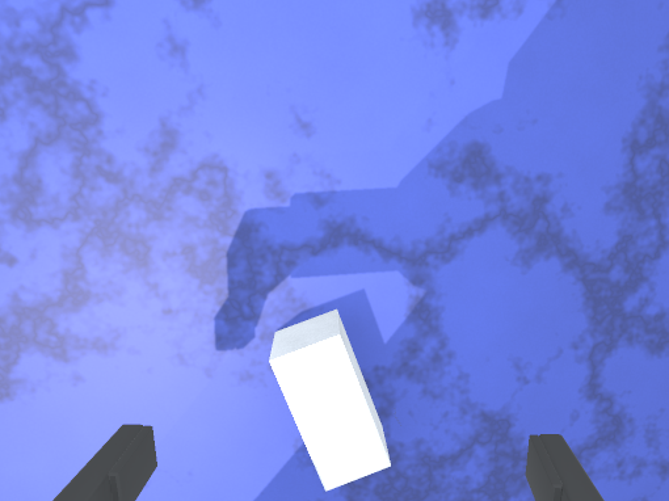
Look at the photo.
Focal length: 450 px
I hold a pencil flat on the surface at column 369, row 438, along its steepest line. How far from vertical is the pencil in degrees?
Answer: 89 degrees
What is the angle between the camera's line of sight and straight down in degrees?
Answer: 14 degrees
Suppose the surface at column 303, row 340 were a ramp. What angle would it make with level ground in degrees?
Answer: 90 degrees
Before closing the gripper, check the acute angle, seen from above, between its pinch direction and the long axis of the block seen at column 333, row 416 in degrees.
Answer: 71 degrees
